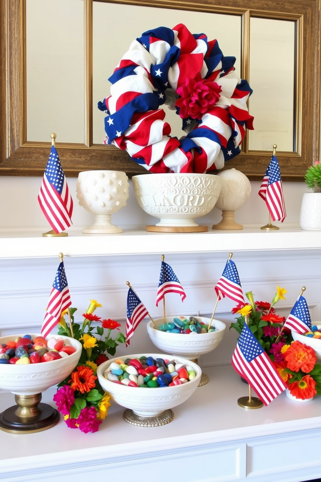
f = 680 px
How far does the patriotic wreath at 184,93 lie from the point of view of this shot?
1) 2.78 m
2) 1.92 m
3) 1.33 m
2

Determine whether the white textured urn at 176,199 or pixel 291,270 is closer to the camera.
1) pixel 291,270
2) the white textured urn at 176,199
2

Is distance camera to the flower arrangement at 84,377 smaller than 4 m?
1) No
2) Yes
2

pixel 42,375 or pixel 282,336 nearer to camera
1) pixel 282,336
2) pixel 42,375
2

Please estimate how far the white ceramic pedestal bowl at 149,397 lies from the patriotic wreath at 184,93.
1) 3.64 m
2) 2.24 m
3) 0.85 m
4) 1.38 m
3

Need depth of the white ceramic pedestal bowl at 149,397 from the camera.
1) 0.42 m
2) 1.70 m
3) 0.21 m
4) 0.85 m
2

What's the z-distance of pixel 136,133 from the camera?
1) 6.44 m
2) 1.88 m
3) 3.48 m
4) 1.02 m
2

